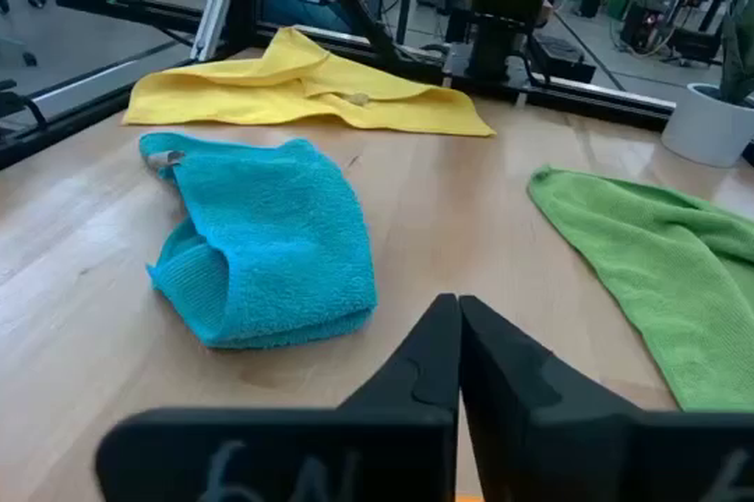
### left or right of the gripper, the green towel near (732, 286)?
right

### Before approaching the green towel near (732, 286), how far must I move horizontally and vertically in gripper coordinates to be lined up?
right 0.219 m, then down 0.078 m

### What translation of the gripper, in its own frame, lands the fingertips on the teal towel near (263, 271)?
left 0.080 m, then down 0.028 m, then forward 0.102 m

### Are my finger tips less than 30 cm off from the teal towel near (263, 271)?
yes

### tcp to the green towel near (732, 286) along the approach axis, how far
0.193 m

